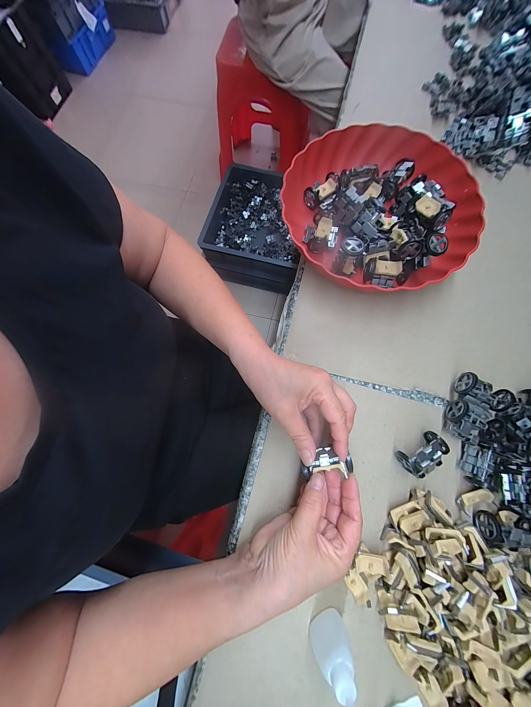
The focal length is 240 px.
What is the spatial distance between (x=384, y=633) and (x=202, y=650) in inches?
7.01

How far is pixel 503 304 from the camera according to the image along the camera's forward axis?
32.9cm

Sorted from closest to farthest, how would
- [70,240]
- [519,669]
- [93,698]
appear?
[70,240]
[93,698]
[519,669]

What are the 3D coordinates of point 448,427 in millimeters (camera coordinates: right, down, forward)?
(209, 85, 279)

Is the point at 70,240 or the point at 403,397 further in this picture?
the point at 403,397

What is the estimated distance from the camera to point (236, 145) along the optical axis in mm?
1521

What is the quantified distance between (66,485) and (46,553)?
0.04 m

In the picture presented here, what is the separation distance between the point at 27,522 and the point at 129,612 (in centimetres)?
16.4

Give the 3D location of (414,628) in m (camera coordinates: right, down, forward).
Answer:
(0.140, 0.259, 0.230)

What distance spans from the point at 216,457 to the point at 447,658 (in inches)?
12.71

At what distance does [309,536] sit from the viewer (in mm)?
207

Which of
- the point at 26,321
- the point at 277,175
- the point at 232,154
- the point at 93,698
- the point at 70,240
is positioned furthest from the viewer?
the point at 232,154

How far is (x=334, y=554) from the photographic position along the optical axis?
215 mm

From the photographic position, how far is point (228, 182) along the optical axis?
1.11 metres

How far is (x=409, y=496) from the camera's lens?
271 millimetres

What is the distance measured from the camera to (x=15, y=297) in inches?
5.16

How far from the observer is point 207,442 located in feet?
1.31

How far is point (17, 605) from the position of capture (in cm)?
14.5

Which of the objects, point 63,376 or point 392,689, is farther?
point 392,689

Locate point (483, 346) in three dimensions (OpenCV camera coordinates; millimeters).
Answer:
(280, -9, 315)

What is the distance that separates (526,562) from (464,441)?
12.5cm

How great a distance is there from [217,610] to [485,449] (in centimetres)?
31.6

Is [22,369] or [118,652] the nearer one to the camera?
[22,369]
